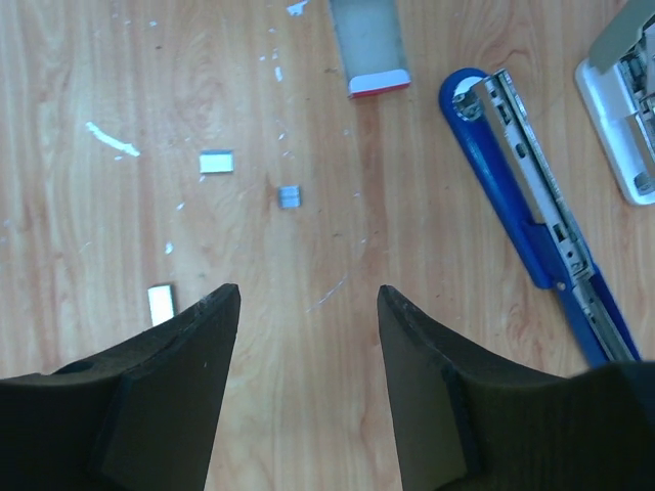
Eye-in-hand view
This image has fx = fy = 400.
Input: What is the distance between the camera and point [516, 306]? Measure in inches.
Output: 10.5 in
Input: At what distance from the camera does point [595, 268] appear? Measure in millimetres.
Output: 243 mm
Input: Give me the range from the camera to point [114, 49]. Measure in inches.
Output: 9.2 in
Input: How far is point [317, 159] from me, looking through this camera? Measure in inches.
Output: 9.8 in
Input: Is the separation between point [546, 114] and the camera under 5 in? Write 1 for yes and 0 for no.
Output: 0
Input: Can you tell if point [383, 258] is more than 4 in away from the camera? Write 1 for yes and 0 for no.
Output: 1
